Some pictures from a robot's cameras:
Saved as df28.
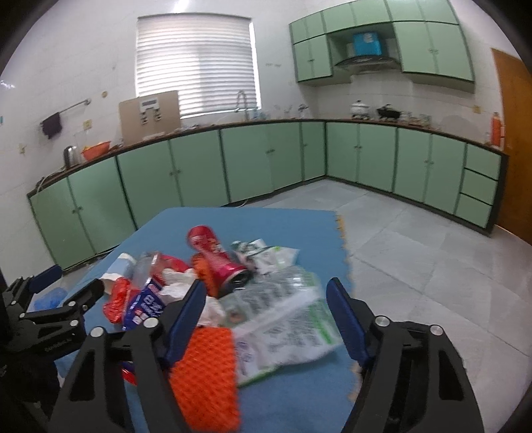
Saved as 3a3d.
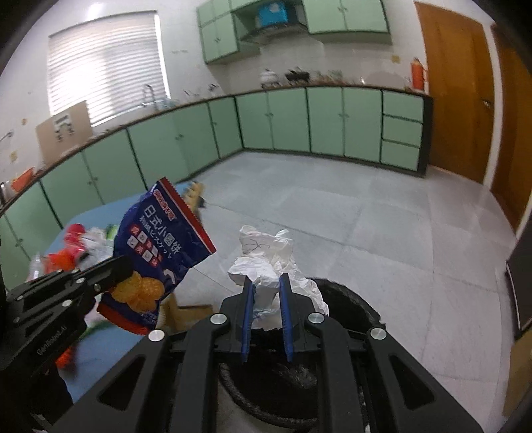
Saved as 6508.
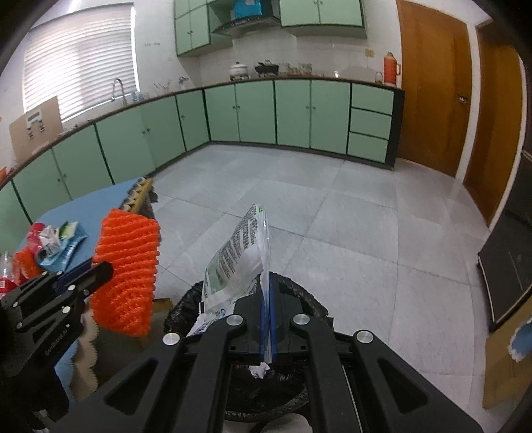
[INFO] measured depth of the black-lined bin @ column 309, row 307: 15.3 inches.
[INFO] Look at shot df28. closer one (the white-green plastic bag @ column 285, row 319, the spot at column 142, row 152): The white-green plastic bag @ column 285, row 319.
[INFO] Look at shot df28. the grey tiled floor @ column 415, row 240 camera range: 45.7 inches.
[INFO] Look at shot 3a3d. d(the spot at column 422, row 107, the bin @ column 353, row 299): 67.0 inches.
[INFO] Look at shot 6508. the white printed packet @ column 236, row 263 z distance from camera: 5.6 inches.
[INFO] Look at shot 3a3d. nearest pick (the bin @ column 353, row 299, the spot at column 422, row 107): The bin @ column 353, row 299.
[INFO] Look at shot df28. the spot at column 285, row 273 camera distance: 9.2 inches.
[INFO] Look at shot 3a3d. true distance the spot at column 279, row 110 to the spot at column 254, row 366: 85.2 inches.
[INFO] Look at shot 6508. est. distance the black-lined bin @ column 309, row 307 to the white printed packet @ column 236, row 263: 11.9 inches.
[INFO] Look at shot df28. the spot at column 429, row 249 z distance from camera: 41.3 inches.
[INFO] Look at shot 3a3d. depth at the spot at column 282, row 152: 86.6 inches.
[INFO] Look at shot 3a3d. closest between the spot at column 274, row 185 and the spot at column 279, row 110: The spot at column 274, row 185.
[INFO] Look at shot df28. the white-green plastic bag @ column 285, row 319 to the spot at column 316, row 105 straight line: 126.4 inches.
